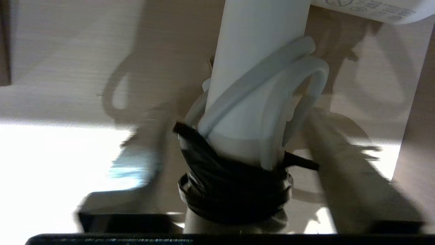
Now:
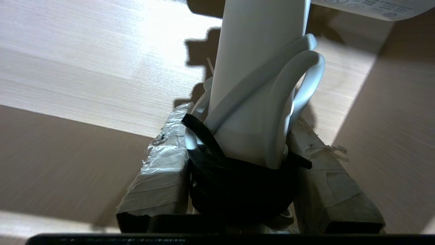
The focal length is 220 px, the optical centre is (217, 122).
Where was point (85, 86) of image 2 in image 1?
out of view
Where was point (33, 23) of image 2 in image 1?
out of view
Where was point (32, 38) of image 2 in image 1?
out of view
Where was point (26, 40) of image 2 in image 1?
out of view
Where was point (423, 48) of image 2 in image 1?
out of view
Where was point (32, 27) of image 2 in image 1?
out of view
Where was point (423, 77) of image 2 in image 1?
out of view
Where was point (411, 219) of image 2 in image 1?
out of view
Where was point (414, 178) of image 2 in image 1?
out of view
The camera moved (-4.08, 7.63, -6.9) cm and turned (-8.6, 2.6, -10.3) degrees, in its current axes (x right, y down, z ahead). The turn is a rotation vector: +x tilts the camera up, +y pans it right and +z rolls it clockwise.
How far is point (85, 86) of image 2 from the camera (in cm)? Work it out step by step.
Same point in image 1: out of view, so can't triangulate
Depth by eye ≈ 20.7 cm
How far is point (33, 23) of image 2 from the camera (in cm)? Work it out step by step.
Same point in image 1: out of view, so can't triangulate
Depth by eye ≈ 18.4 cm
